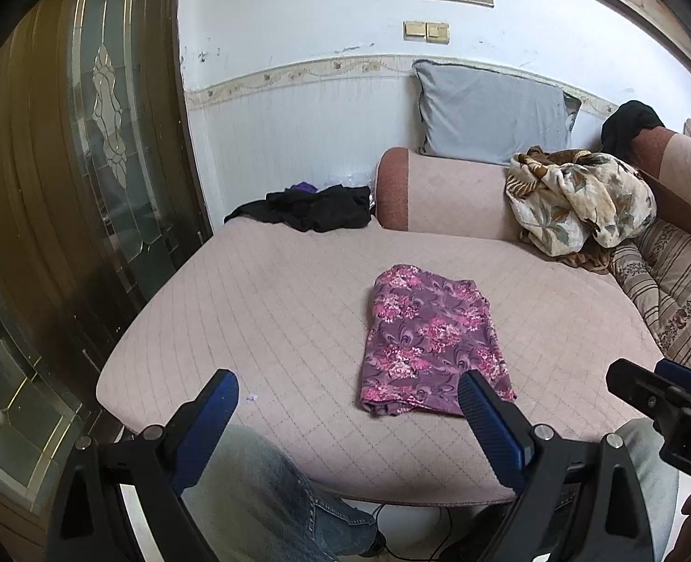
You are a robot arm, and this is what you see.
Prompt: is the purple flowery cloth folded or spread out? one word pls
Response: Folded

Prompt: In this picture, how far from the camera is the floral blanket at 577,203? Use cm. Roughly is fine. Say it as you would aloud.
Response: Fifty-seven centimetres.

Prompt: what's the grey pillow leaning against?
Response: It's leaning against the wall, behind the pink bolster.

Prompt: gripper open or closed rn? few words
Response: open, jaws apart

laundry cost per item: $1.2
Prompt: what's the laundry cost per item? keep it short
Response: $1.2 per item

